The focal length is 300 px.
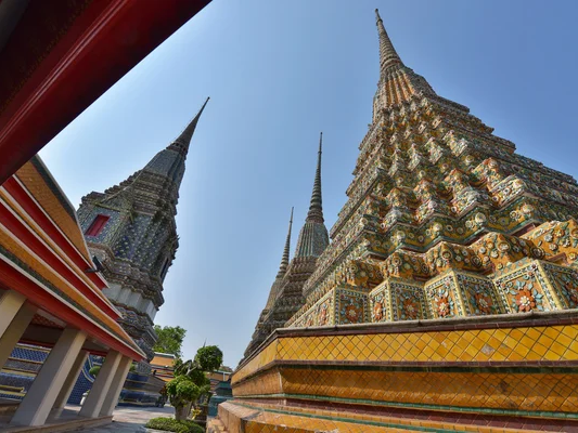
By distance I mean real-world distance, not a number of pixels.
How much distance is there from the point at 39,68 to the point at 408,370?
94.5 inches

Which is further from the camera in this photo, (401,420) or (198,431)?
(198,431)

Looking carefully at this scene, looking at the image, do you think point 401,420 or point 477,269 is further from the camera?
point 477,269

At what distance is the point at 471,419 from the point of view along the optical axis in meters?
1.61

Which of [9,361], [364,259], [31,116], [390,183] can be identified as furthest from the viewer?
[9,361]

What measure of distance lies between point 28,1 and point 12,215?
4.25 m

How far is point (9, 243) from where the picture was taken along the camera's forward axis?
3824 mm

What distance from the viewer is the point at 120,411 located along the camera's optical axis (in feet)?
42.7

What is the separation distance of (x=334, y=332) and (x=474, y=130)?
7.20 m

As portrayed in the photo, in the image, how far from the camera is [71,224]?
6.83 m

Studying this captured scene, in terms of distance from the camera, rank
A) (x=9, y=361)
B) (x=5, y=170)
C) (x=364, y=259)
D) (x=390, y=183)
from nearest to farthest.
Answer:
1. (x=5, y=170)
2. (x=364, y=259)
3. (x=390, y=183)
4. (x=9, y=361)

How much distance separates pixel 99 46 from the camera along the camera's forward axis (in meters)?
0.88

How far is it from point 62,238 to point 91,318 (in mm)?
1804

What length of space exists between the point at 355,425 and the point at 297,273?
1228 centimetres

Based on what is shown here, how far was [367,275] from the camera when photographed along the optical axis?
3778 millimetres

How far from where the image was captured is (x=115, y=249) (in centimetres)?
1669

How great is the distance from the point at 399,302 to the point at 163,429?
26.0ft

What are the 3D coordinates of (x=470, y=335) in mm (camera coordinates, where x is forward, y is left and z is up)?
(1832, -1144, -748)

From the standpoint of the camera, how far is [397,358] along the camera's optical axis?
6.40 ft

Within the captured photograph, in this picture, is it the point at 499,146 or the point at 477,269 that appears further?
the point at 499,146

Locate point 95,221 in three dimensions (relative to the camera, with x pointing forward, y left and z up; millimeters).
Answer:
(16989, 10798, -277)

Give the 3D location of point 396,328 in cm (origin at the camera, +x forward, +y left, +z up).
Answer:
(209, -77, -80)

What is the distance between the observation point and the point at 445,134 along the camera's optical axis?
655 centimetres
